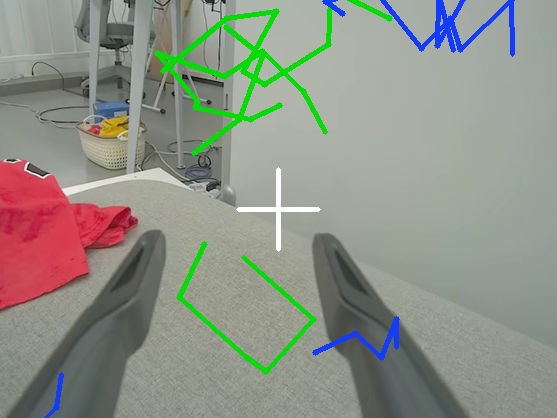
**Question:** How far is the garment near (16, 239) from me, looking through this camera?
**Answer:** Roughly 0.350 meters.

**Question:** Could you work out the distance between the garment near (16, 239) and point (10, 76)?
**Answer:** ~2.926 meters

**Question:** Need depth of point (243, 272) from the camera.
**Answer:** The depth is 0.393 meters.

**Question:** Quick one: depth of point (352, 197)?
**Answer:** Around 0.679 meters.

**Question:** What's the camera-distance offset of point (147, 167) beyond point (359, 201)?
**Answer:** 0.882 meters farther.

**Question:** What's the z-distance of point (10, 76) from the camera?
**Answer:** Point (10, 76) sits about 2.477 meters away.

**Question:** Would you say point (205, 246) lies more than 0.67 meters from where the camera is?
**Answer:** No

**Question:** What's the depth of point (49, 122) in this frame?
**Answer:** I'd estimate 1.977 meters.

